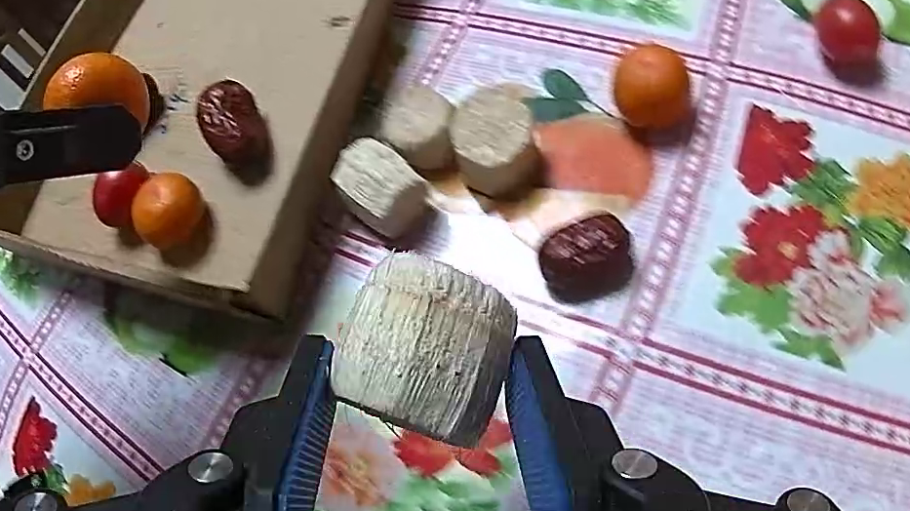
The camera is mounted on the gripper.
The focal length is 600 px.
Prompt: First claim: the white chunk located at (425, 343) is nearer the camera than the tomato located at (848, 26). Second claim: the tomato located at (848, 26) is nearer the camera than the white chunk located at (425, 343). Which is true, the second claim or the first claim?
Response: the first claim

Prompt: Turn this photo 90° to the right: does the tomato located at (848, 26) end up below or above the white chunk located at (425, 343)?
Response: below

Prompt: If x runs from the photo's left edge rightward, is the small orange fruit located at (652, 74)'s x minus the tomato located at (848, 26)'s x negative?
Response: yes

Prompt: To nest the small orange fruit located at (652, 74) onto the white chunk located at (425, 343), which horizontal direction must the small orange fruit located at (652, 74) move as the camera sees it: left or right?
Response: left

